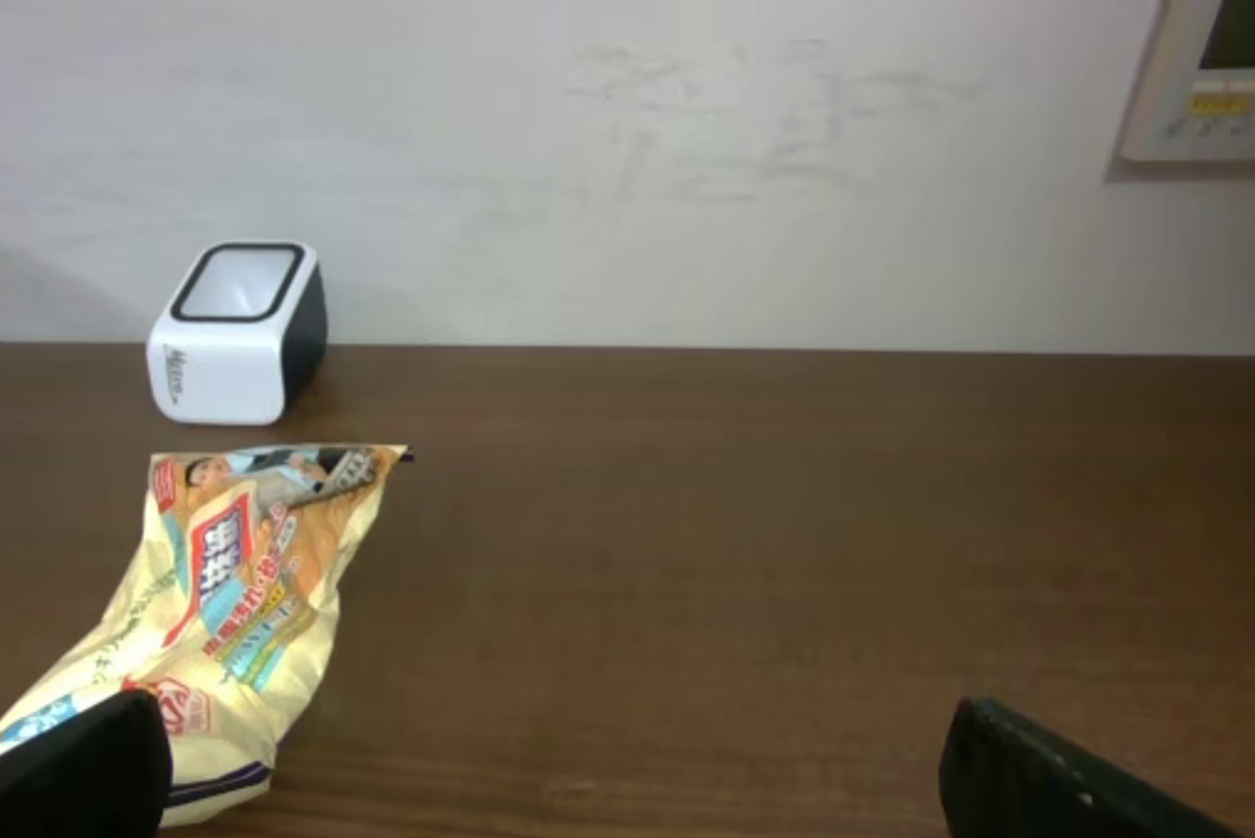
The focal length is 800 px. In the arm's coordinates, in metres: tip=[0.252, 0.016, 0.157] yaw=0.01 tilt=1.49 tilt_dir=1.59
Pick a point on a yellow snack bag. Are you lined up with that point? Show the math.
Yellow snack bag: at (208, 639)
Where the gripper would land, going straight down: below the image
Gap right in the image ≈ -0.137 m
Gap up in the image ≈ 0.165 m
Image right, in the arm's axes = (cos(yaw), sin(yaw)) = (cos(0.01), sin(0.01)) = (1.000, 0.010)
Image up, in the arm's axes = (-sin(yaw), cos(yaw)) = (-0.010, 1.000)
Move = gap right · image right + gap up · image up = -0.137 · (1.000, 0.010) + 0.165 · (-0.010, 1.000) = (-0.139, 0.164) m
Target = tip + move = (0.252, 0.016) + (-0.139, 0.164) = (0.113, 0.180) m
Distance to move = √((-0.139)² + 0.164²) = 0.215 m
Lined up (within 0.02 m)? 0.215 ≥ 0.02, so no
